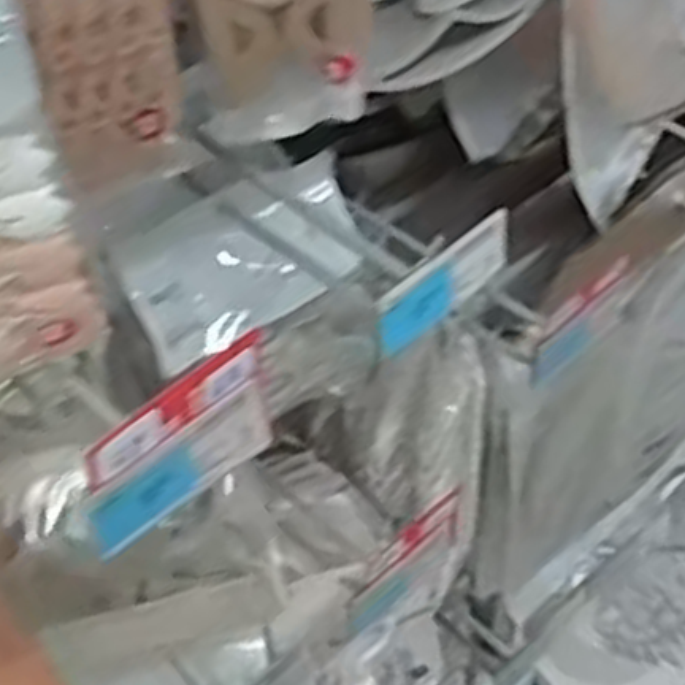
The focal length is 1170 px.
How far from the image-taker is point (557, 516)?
1.05 m

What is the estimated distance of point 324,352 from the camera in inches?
30.52

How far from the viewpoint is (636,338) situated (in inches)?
37.39

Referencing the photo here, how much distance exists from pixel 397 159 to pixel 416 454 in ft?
0.75

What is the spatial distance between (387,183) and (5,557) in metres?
0.44

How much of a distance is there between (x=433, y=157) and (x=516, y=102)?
7.9cm

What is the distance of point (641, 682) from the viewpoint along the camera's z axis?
4.821 feet

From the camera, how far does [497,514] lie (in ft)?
3.40

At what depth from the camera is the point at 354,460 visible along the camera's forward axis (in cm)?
90.7

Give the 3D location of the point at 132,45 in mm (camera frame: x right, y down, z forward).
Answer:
(-87, -125, 486)

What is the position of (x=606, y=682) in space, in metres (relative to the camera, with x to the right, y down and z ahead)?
(0.327, 0.416, 1.463)

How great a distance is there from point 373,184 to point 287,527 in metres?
0.28

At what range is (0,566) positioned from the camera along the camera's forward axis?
60.0 cm

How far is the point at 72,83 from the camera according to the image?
49.1 centimetres

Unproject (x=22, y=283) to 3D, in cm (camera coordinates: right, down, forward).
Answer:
(-11.5, -2.2, 43.1)

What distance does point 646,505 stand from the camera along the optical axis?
116.9cm
